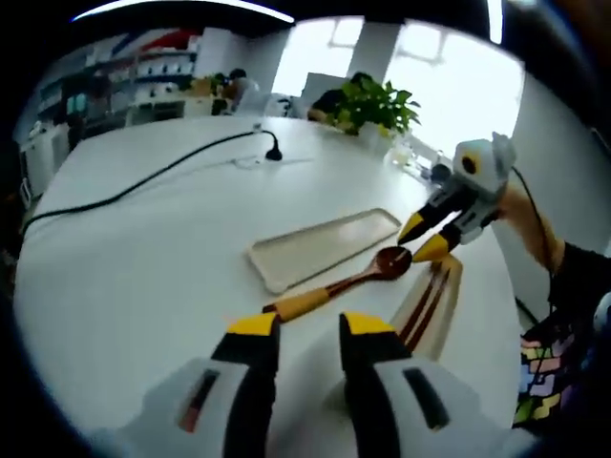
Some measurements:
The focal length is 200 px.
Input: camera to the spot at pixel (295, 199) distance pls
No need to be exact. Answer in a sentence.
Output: The picture puts the spot at pixel (295, 199) at a depth of 28 centimetres.
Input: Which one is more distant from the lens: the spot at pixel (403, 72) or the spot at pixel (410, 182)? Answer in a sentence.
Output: Given the spot at pixel (403, 72) and the spot at pixel (410, 182), the farther one from the lens is the spot at pixel (403, 72).
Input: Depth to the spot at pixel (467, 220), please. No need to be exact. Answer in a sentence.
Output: From the look of it, the spot at pixel (467, 220) is 19 centimetres from the camera.
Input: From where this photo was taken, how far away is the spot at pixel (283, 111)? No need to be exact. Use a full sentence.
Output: The camera's distance to the spot at pixel (283, 111) comes out to 259 centimetres.
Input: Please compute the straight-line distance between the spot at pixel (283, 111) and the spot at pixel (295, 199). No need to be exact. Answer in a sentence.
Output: Measured in 3D, the distance from the spot at pixel (283, 111) to the spot at pixel (295, 199) is 287 centimetres.
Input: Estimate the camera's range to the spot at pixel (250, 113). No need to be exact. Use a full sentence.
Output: The camera's distance to the spot at pixel (250, 113) comes out to 216 centimetres.
